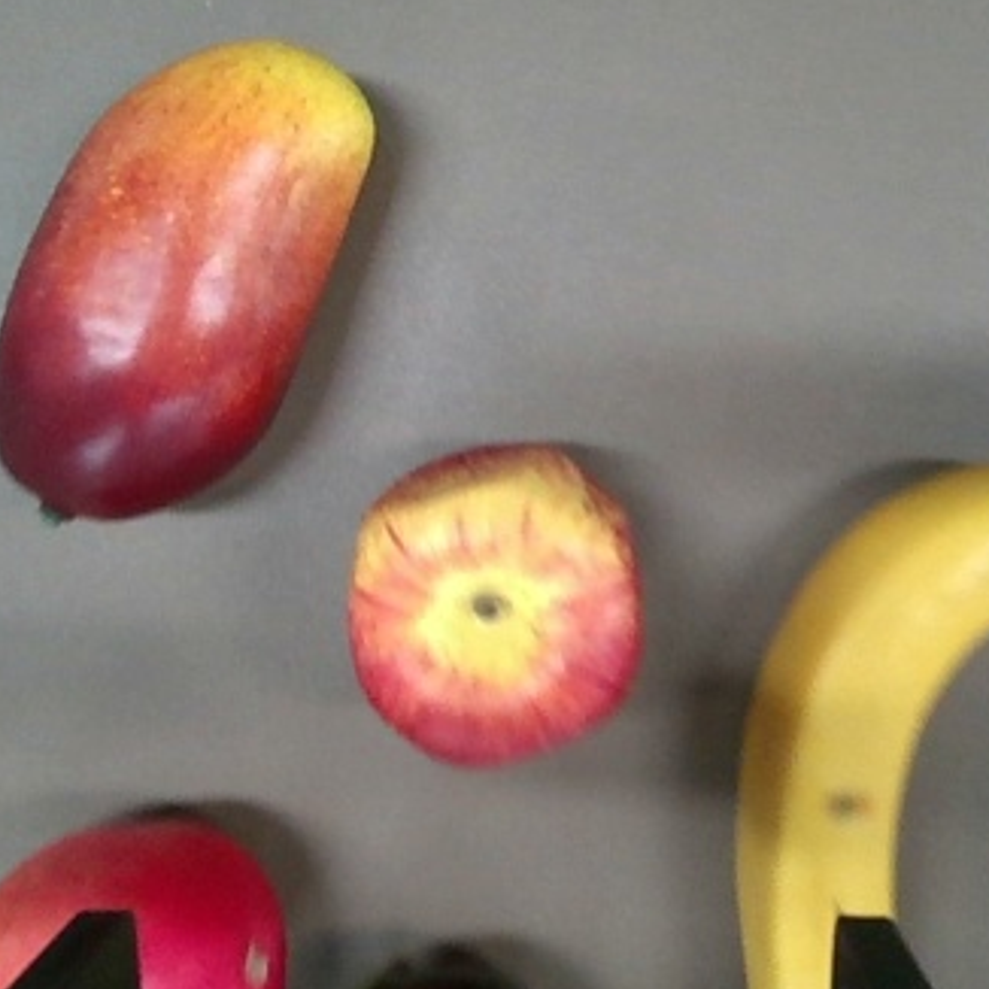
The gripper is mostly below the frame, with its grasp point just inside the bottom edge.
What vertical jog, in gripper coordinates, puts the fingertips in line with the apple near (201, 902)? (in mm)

Down 34 millimeters.

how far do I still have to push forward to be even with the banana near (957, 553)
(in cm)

About 11.2 centimeters.

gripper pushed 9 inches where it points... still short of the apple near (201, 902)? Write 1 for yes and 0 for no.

0

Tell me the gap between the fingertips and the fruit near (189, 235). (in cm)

About 16.8 centimeters.

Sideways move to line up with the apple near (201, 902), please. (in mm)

Left 74 millimeters.

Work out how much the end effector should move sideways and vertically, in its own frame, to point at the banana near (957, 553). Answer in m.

Right 0.102 meters, then up 0.048 meters.

